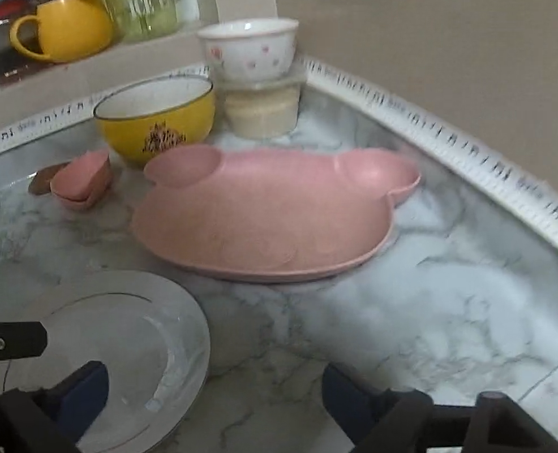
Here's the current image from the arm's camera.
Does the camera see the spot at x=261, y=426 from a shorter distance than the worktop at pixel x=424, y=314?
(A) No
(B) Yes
B
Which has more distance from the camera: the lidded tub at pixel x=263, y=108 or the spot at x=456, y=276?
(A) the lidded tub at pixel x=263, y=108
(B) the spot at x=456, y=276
A
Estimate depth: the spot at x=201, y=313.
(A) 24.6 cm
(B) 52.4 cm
A
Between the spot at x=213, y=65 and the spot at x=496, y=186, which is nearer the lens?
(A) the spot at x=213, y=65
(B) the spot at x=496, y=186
B
